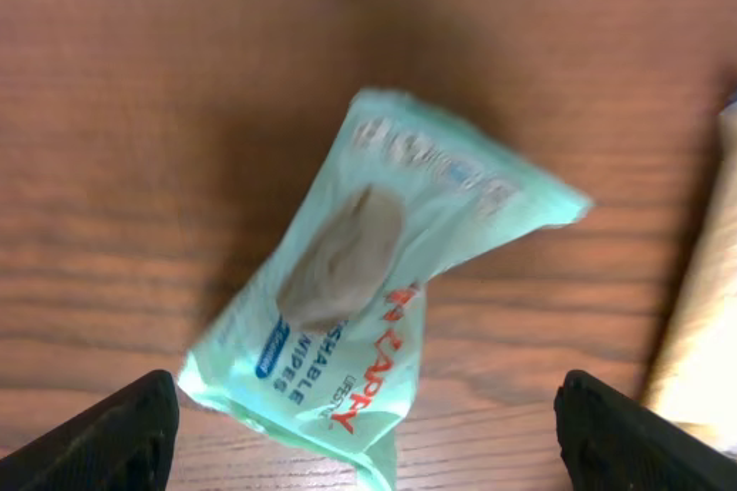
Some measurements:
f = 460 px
**Question:** How much more must the gripper move forward for its fingers to be level with the packet seen at 424,197?
1: 5 cm
2: 8 cm
3: 12 cm
4: 4 cm
**Answer:** 1

**Question:** In image space from the wrist cam, does the gripper go up or down toward the packet seen at 424,197?
1: up
2: down
**Answer:** 1

**Question:** gripper to the packet seen at 424,197: go left or go right?
1: right
2: left
**Answer:** 1

